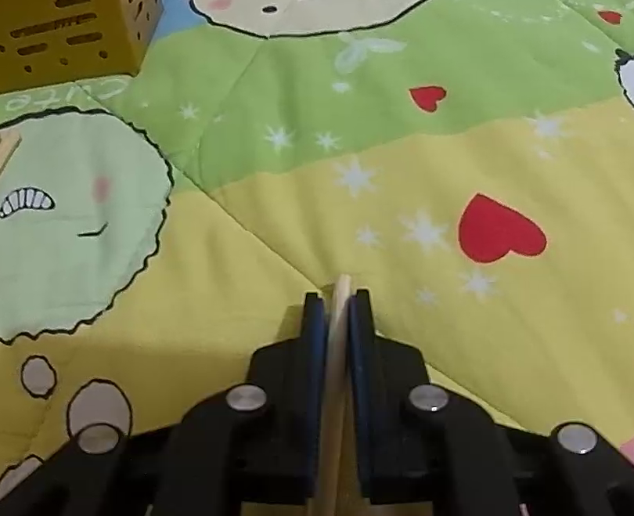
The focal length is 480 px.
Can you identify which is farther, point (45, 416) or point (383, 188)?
point (383, 188)

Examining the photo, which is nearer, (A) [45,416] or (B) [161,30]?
(A) [45,416]

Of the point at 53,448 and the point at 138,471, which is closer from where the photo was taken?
the point at 138,471

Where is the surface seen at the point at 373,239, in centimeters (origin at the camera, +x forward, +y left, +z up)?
(14.3, -1.7, 0.5)

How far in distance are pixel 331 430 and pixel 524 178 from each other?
0.332ft

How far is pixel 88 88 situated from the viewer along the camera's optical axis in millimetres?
200

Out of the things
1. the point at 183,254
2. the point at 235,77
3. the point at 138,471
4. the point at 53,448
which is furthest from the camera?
the point at 235,77

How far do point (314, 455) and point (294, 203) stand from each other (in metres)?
0.093

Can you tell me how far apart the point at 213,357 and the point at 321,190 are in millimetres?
63

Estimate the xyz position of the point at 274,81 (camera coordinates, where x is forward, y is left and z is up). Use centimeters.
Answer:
(18.9, 1.8, 7.2)

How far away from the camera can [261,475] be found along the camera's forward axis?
0.229 feet

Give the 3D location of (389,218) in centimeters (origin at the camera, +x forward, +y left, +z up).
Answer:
(14.6, -2.2, 1.2)

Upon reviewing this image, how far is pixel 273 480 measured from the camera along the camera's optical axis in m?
0.070

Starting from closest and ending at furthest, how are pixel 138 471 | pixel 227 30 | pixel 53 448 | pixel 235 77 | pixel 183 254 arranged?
pixel 138 471, pixel 53 448, pixel 183 254, pixel 235 77, pixel 227 30

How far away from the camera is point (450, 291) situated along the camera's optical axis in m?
0.131

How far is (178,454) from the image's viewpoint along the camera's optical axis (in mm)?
67

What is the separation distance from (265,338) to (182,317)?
0.083 ft

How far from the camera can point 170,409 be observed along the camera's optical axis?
4.66 inches

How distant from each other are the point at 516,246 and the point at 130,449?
11.6 centimetres

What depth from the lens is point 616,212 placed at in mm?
137

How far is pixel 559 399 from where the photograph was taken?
0.111m

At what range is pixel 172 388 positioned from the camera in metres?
0.122

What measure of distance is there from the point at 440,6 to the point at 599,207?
13.9 centimetres
